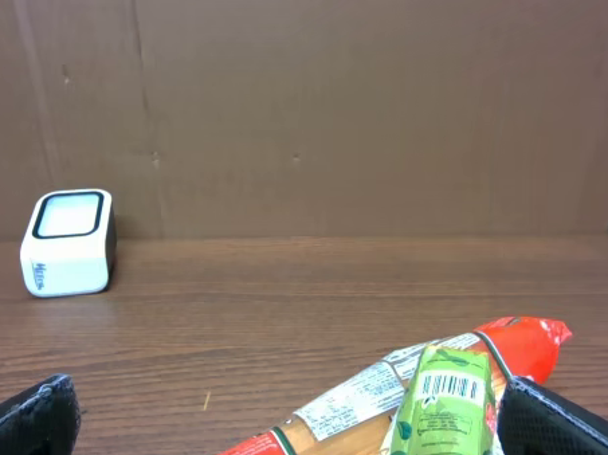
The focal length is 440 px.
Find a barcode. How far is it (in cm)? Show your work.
Pixel: (443, 383)
Edge pixels: (422, 383), (483, 391)
Size in the image = √((483 - 422)² + (391 - 383)²) = 62 px
Physical size ≈ 3.2 cm
Distance from the camera = focal length × physical size / size in the image = 440 × 3.2 / 62 = 22.7 cm
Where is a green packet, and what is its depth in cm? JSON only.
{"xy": [446, 414], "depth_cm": 22.1}
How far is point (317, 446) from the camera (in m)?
0.239
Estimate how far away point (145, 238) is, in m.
0.649
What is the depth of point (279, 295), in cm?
49.7
